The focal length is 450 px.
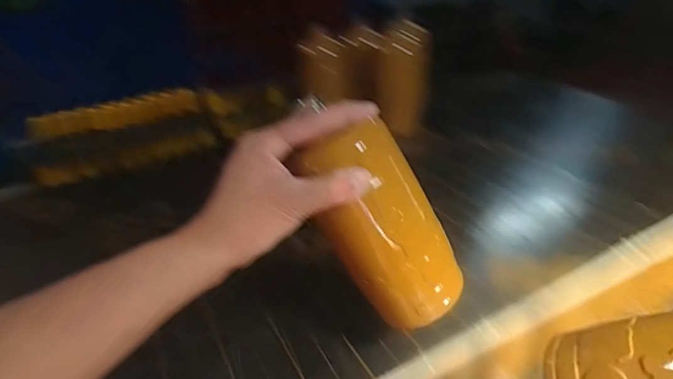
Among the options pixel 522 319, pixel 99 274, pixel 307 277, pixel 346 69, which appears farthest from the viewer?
pixel 346 69

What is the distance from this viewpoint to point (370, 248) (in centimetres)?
32.3

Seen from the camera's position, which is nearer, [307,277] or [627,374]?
[627,374]

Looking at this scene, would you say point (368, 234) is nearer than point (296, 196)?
No

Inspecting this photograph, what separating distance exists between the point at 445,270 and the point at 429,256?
0.071ft

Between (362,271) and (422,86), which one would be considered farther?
(422,86)

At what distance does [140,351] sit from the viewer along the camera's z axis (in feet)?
1.379

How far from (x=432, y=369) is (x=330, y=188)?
0.680 ft

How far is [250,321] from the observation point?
442mm

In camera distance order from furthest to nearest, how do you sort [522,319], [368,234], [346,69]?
[346,69] > [522,319] > [368,234]

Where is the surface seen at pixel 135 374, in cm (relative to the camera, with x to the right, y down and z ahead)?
(-18.1, 16.7, 40.3)

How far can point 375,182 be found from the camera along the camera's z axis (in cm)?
30.0

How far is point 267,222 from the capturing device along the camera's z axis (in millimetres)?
284

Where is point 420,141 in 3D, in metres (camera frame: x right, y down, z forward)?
(0.165, -0.094, 0.875)

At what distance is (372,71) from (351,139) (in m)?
0.559

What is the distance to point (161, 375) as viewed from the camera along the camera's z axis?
401 millimetres

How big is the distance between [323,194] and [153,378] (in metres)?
0.253

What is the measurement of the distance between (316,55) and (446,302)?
541mm

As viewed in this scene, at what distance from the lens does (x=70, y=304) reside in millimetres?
266

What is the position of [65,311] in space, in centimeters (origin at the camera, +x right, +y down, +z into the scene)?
(-16.0, 7.2, 26.5)

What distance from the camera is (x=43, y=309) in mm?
263

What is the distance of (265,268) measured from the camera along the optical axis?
1.538 ft

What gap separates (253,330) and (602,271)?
0.362 meters
